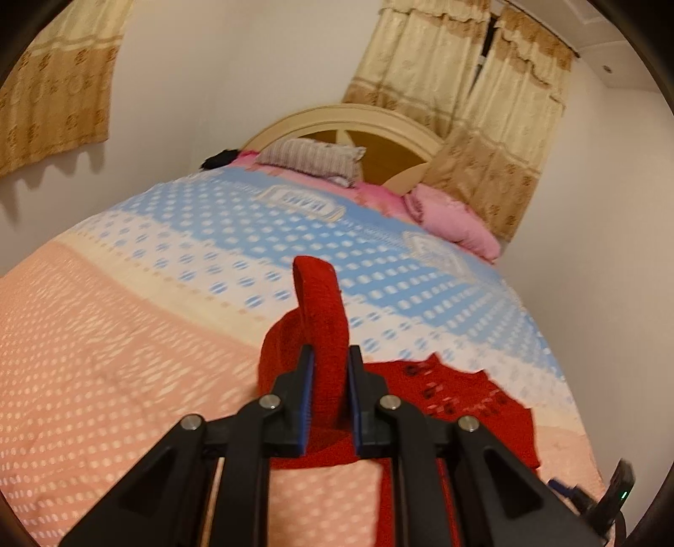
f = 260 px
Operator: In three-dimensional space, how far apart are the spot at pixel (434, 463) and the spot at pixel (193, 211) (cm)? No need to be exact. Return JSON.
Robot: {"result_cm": 75}
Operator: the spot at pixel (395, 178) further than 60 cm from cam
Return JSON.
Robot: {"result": true}
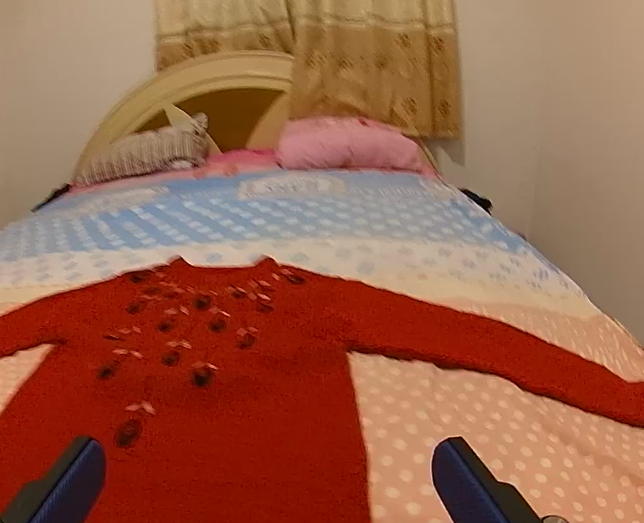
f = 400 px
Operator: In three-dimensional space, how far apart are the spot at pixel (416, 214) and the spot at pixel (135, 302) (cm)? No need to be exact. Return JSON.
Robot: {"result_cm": 64}
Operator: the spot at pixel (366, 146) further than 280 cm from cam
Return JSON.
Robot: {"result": false}
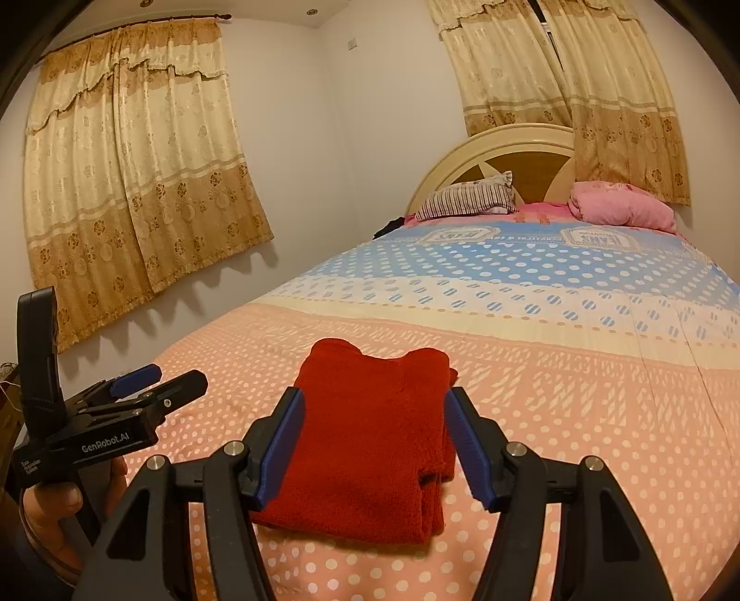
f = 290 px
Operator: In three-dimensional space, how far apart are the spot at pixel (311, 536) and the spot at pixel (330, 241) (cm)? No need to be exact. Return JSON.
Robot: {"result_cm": 213}
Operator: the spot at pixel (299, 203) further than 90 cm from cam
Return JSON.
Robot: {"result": true}
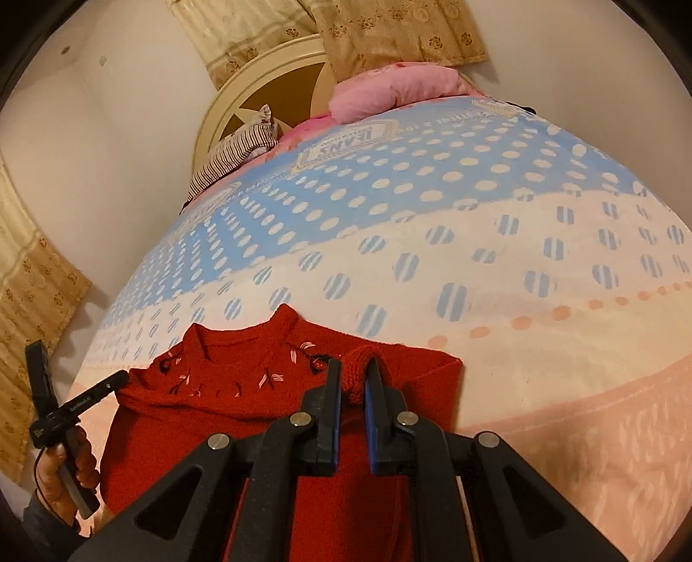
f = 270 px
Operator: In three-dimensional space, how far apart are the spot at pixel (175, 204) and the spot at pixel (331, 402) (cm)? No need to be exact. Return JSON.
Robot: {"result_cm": 228}
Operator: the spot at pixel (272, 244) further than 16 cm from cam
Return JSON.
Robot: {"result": true}
